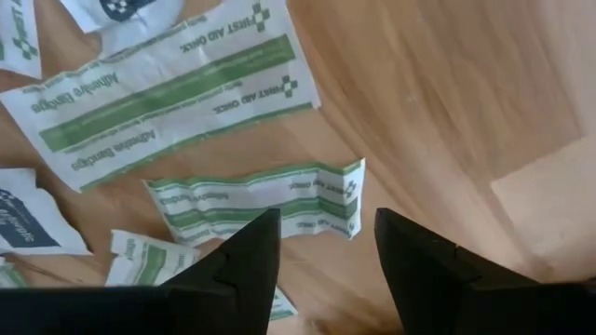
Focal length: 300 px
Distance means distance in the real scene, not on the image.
1. distance the spot at x=7, y=37 and the spot at x=157, y=232
About 8.2cm.
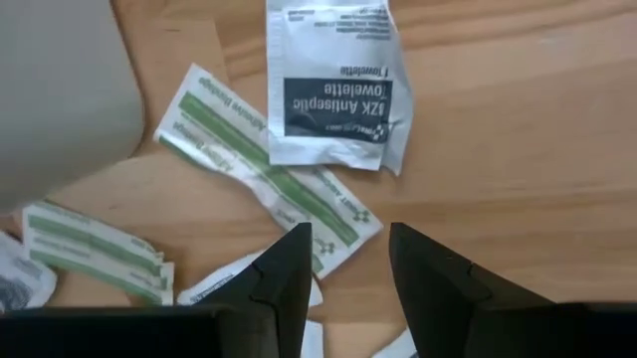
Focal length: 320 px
2. distance the spot at x=591, y=146 and the spot at x=567, y=102
About 1.6cm.
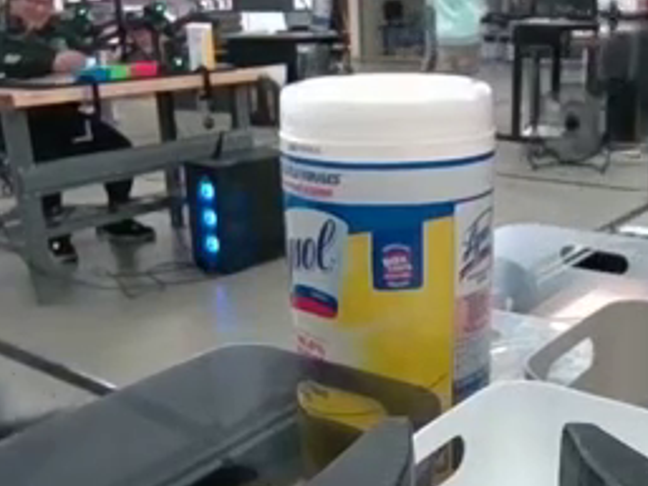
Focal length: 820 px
3. distance the spot at x=397, y=1 and the spot at x=245, y=99
About 174.3cm.
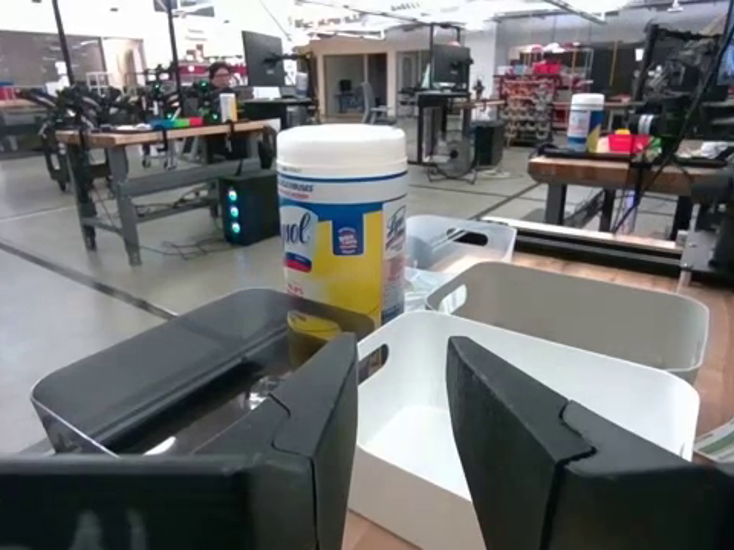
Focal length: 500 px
4. distance the spot at x=136, y=127 and the spot at x=63, y=333
About 147.8cm.
